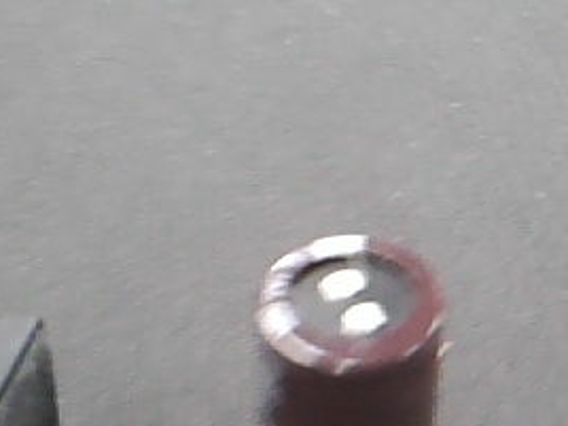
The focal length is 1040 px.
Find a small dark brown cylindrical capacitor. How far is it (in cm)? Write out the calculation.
Pixel: (348, 314)
Endpoints: (272, 386), (435, 386)
Span in pixels = 435 − 272 = 163 px
True span ≈ 2.5 cm
Depth = focal length × true span / span in pixels = 1040 × 2.5 / 163 = 16.0 cm
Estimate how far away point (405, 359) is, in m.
0.15
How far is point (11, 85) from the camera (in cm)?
29.3
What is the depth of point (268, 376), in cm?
15.6
